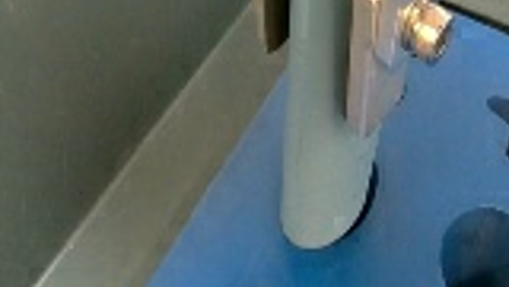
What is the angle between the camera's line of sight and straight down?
44°
